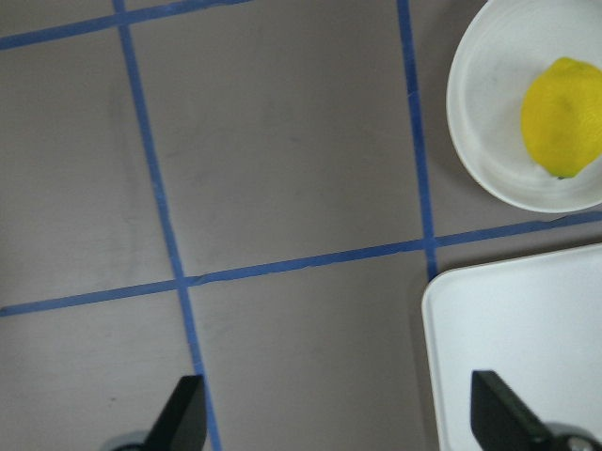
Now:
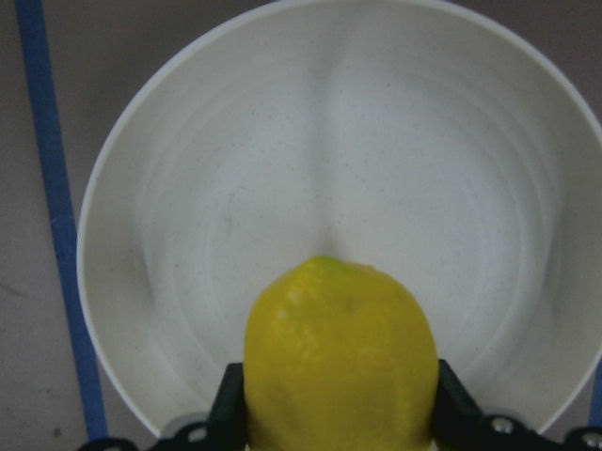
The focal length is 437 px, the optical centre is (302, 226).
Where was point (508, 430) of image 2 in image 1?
on the gripper
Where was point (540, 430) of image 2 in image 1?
on the gripper
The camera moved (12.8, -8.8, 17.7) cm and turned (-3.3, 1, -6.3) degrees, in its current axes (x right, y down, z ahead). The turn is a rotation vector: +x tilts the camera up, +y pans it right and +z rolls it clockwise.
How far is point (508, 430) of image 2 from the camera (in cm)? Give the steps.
Match in image 1: it moves with the camera, so can't triangulate
Estimated depth: about 10.5 cm
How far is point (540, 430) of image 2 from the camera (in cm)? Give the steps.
Match in image 1: it moves with the camera, so can't triangulate
Estimated depth: about 10.2 cm
